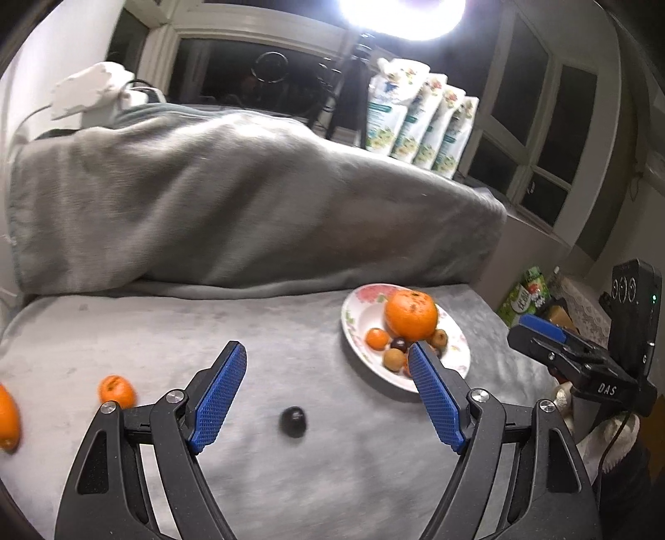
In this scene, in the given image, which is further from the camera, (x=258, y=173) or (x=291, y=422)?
(x=258, y=173)

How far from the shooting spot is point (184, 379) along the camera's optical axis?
0.198 metres

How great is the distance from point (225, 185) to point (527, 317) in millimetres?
341

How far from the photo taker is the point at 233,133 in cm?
21.4

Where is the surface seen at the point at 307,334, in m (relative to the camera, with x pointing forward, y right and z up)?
(0.290, -0.023, -0.068)

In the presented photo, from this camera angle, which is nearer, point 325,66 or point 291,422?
point 291,422

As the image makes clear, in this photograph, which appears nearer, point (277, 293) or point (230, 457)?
point (230, 457)

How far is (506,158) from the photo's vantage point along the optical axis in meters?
1.340

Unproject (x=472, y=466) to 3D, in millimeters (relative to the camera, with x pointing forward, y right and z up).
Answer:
(44, 37, -49)

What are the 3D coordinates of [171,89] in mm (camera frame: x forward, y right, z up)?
(655, -611, 726)

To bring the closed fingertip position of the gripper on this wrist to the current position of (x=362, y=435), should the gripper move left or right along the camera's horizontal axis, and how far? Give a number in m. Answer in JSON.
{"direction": "right", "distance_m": 0.033}

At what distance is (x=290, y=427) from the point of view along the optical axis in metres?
0.181

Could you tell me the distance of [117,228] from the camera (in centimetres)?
19.8

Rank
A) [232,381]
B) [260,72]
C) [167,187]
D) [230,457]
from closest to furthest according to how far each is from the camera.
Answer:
[232,381] → [230,457] → [167,187] → [260,72]

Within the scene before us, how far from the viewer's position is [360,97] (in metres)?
0.311

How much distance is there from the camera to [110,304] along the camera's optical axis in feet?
0.731

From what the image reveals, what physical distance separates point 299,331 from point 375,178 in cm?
20.3

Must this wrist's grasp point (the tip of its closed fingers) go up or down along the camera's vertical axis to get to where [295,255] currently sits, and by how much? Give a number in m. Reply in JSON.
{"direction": "up", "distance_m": 0.060}

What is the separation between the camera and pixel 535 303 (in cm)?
60.5

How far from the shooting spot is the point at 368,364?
9.36 inches

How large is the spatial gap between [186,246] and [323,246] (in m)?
0.165

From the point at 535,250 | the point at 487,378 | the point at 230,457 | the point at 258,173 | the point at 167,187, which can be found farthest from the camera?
the point at 535,250

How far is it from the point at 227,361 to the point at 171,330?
18.8cm

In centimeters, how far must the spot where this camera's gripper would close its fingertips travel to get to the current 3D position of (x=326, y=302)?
21.3

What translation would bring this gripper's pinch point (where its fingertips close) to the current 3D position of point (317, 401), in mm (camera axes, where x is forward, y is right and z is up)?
(93, -9, -84)

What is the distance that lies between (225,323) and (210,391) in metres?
0.204

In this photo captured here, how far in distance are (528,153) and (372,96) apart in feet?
5.816
